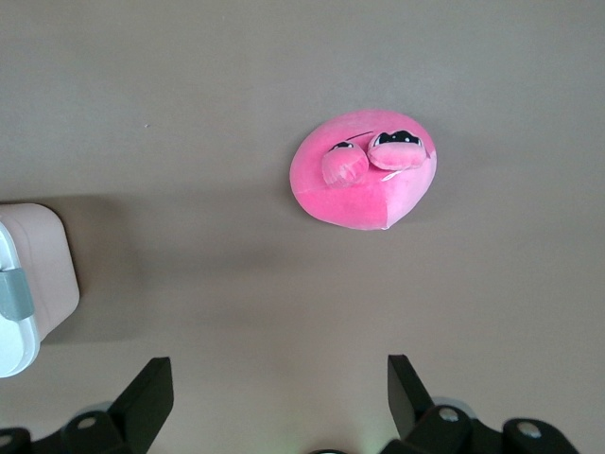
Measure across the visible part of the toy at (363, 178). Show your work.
Physical size ≈ 15.1 cm
Opposite edges: (363, 110), (363, 229)
Apparent size = 229 − 110 = 119 px
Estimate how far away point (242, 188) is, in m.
0.550
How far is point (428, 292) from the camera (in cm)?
57.8
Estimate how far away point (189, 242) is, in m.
0.576
